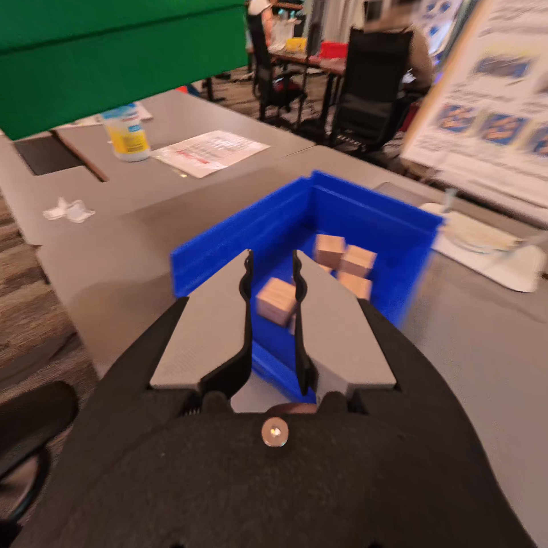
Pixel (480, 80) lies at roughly 304 mm from the camera.
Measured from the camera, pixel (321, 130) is 2602 mm away.
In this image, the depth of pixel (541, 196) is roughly 288 mm.
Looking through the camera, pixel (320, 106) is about 3724 mm away.
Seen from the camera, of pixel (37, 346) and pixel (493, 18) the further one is pixel (37, 346).
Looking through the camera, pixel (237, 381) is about 73 mm away.
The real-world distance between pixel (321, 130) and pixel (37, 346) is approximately 2961 mm.
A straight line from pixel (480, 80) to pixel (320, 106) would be 4237 mm long.
